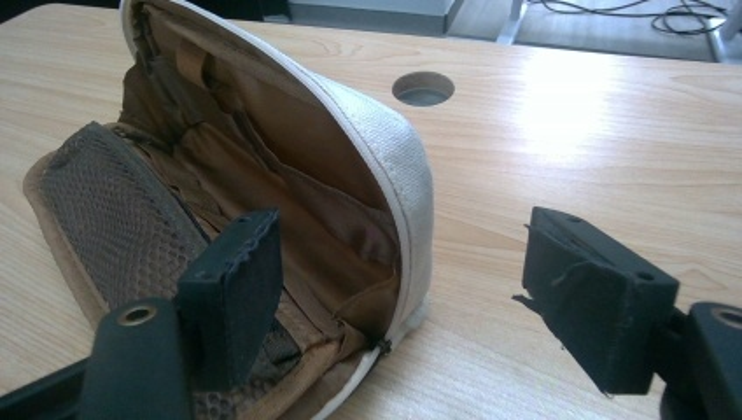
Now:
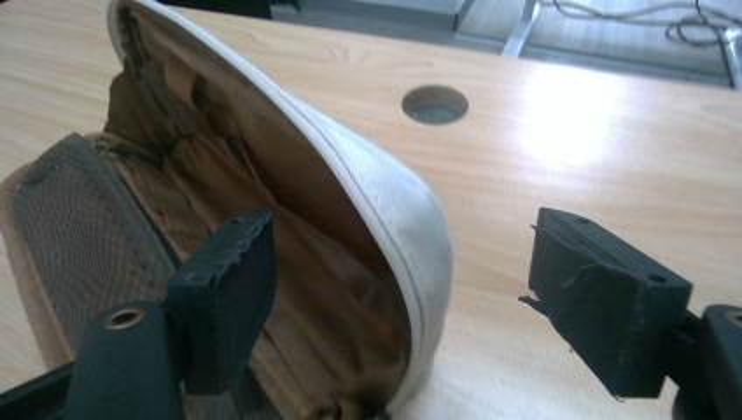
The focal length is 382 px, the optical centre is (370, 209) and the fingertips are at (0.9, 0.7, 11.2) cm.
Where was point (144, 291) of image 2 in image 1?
[166, 249]
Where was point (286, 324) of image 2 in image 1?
[293, 278]
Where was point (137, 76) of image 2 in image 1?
[148, 69]
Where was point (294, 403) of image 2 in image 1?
[304, 330]
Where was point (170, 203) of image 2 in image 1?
[183, 182]
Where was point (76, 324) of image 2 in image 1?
[106, 281]
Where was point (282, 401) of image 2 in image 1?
[293, 328]
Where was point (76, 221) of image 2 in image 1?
[101, 193]
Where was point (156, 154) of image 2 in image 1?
[167, 143]
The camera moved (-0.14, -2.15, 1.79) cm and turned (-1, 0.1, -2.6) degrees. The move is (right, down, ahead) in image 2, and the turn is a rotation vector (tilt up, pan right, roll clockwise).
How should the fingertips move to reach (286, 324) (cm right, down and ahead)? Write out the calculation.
In image 1: (293, 278)
Lens distortion: small
With the camera's turn undone = (293, 278) rotated by (1, -0.1, 2.6) degrees = (290, 268)
Disparity in y = 268 - 324 = -56 px
Pixels from centre = 268 - 209 = 59 px
Depth = (focal length · move down - pixels from centre · move ahead) / disparity = (382 · (-2.15) - 59 · 1.79) / (-56) = (-821.3 - 105.61) / (-56) = -926.91 / (-56) = 16.6 cm
Right of the camera = (x - centre x) · depth / focal length = (286 - 370) · 16.6 / 382 = -3.7 cm
Down from the camera = (y - centre y) · depth / focal length = (324 - 209) · 16.6 / 382 = 5.0 cm
Offset = (right, down, depth) - fingertips = (-3.7, 5.0, 16.6) - (0.9, 0.7, 11.2) = (-4.6, 4.3, 5.4) cm
Between the fingers? no
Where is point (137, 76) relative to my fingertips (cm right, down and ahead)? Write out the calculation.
In image 1: (148, 69)
Lens distortion: small
With the camera's turn undone = (148, 69) rotated by (1, -0.1, 2.6) degrees = (152, 51)
Disparity in y = 51 - 76 = -25 px
Pixels from centre = 51 - 209 = -158 px
Depth = (focal length · move down - pixels from centre · move ahead) / disparity = (382 · (-2.15) - (-158) · 1.79) / (-25) = (-821.3 - (-282.82)) / (-25) = -538.48 / (-25) = 21.5 cm
Right of the camera ≈ -13.3 cm
Down from the camera ≈ -7.6 cm
Offset = (right, down, depth) - fingertips = (-13.3, -7.6, 21.5) - (0.9, 0.7, 11.2) = (-14.2, -8.3, 10.3) cm
Between the fingers? no
